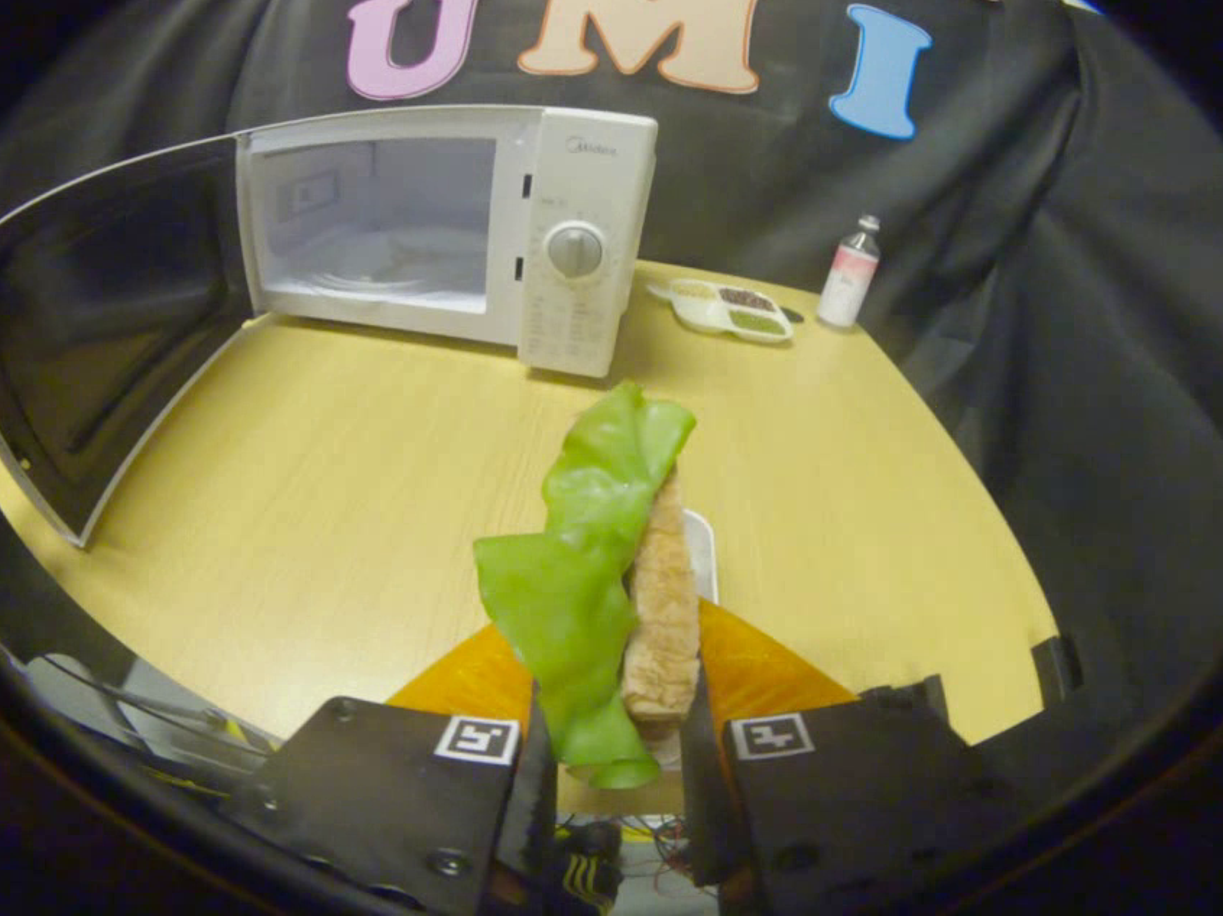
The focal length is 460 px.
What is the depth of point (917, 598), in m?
0.25
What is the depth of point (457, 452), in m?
0.32
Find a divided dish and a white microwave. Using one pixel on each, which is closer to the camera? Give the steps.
Divided dish: pixel (730, 309), depth ≈ 59.0 cm
White microwave: pixel (576, 237), depth ≈ 31.6 cm
Compare the depths: 31.6 < 59.0
Closer: white microwave
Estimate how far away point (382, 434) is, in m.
0.32
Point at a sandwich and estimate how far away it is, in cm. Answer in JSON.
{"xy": [667, 598], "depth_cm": 10.5}
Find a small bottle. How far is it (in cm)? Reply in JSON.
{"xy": [850, 273], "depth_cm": 56.3}
